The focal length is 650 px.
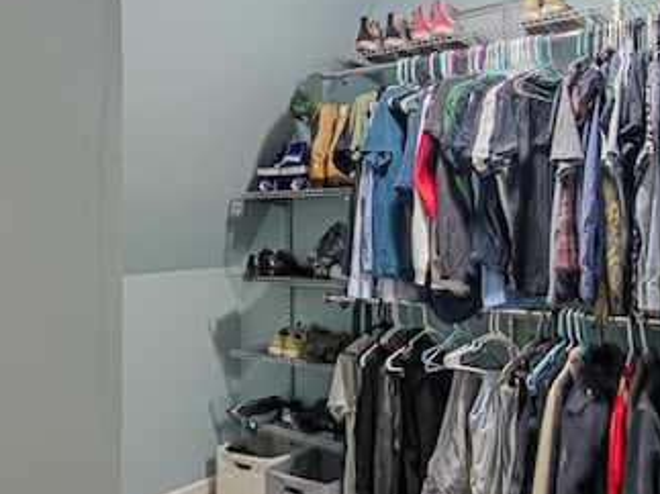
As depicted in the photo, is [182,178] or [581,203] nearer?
[581,203]

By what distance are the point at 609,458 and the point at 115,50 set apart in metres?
1.76

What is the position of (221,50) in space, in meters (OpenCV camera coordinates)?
(-0.43, -0.79, 2.61)

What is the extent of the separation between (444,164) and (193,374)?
1.78 m

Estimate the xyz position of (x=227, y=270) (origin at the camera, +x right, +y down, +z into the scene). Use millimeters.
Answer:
(-507, 112, 3380)

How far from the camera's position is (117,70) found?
64 centimetres

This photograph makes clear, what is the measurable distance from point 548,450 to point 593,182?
819 mm

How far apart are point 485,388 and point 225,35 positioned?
1664 mm

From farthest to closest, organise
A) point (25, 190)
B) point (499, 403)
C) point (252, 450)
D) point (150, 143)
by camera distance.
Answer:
point (252, 450) → point (150, 143) → point (499, 403) → point (25, 190)

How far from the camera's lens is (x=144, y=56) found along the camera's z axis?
2.41 meters

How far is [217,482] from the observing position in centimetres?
306

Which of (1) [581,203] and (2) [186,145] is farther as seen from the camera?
(2) [186,145]

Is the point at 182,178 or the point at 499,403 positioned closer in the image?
the point at 499,403

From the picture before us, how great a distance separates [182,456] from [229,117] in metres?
1.61

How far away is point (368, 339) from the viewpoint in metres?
2.69

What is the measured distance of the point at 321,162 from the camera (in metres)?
2.79

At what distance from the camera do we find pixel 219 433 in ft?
11.1

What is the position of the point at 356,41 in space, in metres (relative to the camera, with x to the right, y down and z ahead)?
(0.13, -0.94, 2.93)

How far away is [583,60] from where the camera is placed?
6.52ft

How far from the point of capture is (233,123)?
2906 millimetres

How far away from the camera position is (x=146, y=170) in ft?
9.04

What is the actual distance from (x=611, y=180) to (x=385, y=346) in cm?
113

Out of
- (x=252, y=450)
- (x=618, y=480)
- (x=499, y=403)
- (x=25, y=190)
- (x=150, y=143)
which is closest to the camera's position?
(x=25, y=190)
